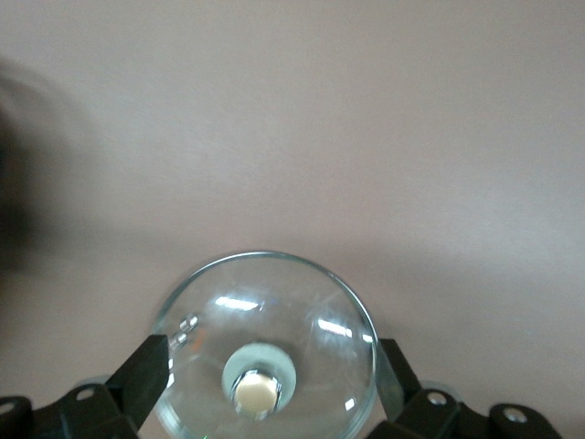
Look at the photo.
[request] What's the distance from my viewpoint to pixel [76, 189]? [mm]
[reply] Depth: 358 millimetres.
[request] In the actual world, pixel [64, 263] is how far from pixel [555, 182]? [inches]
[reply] Just about 20.3 inches.
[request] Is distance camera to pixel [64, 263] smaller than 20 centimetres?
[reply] no
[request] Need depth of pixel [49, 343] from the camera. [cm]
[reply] 36.9 centimetres or so.
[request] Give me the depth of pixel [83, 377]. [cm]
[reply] That's 37.3 centimetres.
